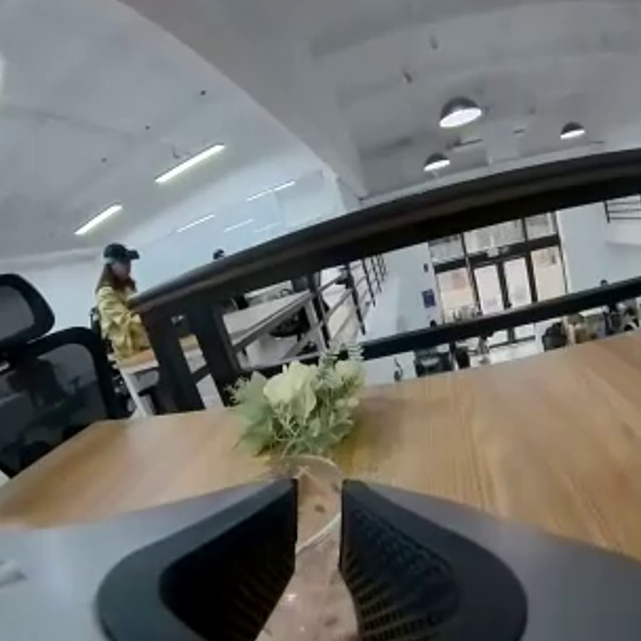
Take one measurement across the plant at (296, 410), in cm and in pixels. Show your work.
Physical span ≈ 15.4 cm
Endpoints: (245, 423), (360, 394)
Span in pixels = sqrt((360 - 245)^2 + (423 - 394)^2) = 119 px
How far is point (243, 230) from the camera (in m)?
5.397
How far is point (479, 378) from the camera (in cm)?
40.9
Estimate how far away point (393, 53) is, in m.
3.517
